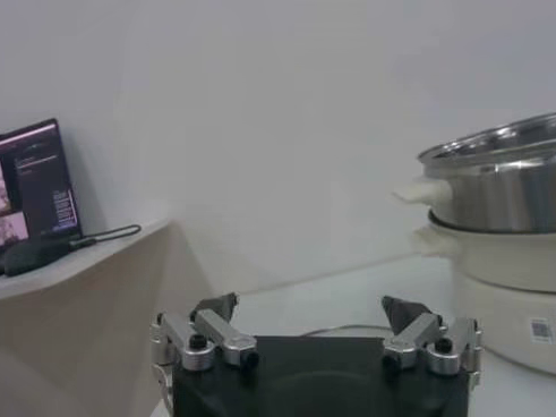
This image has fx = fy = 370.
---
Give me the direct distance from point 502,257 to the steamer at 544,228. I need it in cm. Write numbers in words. five centimetres
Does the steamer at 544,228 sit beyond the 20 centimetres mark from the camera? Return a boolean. true
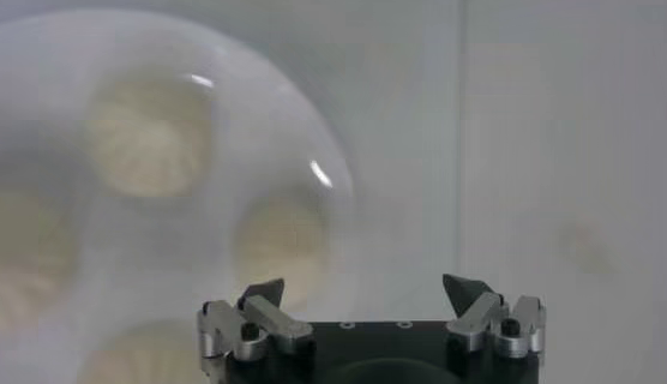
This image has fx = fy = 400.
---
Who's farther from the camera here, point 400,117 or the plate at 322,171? point 400,117
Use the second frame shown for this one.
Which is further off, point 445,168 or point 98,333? point 445,168
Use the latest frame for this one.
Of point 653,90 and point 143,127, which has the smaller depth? point 143,127
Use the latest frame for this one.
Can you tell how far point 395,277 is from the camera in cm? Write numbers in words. forty centimetres
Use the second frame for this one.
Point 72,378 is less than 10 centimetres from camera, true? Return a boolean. false
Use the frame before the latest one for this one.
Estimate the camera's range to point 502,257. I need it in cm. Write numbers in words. thirty-four centimetres
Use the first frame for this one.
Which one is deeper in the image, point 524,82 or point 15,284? point 524,82
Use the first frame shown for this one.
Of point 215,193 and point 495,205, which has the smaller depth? point 495,205
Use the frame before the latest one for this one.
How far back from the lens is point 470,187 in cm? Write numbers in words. thirty-four centimetres
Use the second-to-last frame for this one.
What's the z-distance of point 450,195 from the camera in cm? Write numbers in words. thirty-seven centimetres
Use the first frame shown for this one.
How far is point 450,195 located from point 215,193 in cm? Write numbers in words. fifty-one centimetres
